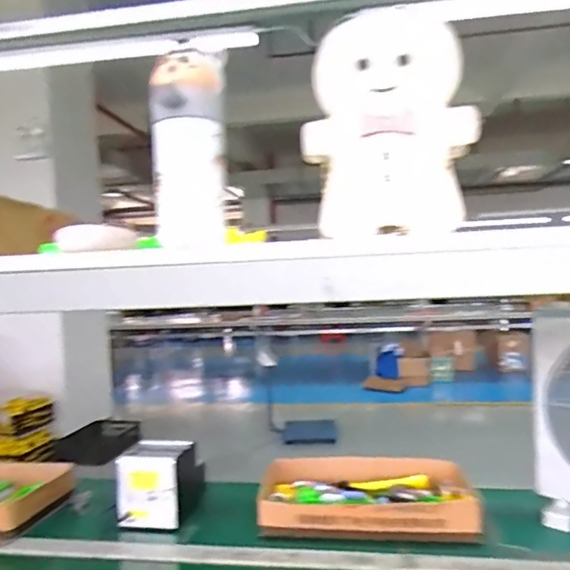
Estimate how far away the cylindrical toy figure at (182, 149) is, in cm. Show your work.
Edge pixels: (188, 51), (186, 249)
Real size: about 20.9 cm
Size in pixels = sqrt((188 - 186)^2 + (249 - 51)^2) = 198 px
Focal length: about 500 px
Distance from the camera = focal length * real size / size in pixels = 500 * 20.9 / 198 = 52.8 cm
